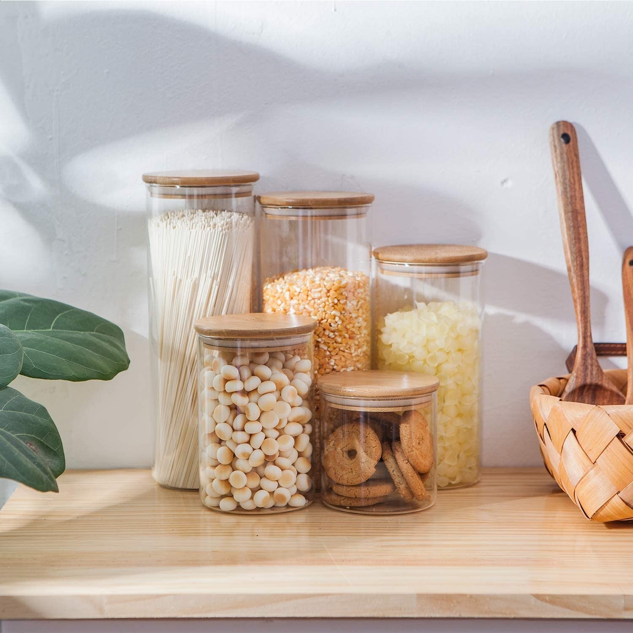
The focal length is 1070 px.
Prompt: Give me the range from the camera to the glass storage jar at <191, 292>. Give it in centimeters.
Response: Maybe 90 centimeters.

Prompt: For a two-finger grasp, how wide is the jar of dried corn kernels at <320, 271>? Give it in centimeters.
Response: About 9 centimeters.

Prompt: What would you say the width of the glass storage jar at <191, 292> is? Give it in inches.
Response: Maybe 3 inches.

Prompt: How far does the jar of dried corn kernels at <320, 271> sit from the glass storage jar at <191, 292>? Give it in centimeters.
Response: Approximately 11 centimeters.

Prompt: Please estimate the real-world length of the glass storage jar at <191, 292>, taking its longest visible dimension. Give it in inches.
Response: It's 11 inches long.

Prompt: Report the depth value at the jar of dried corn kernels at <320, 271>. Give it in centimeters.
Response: It's about 91 centimeters away.

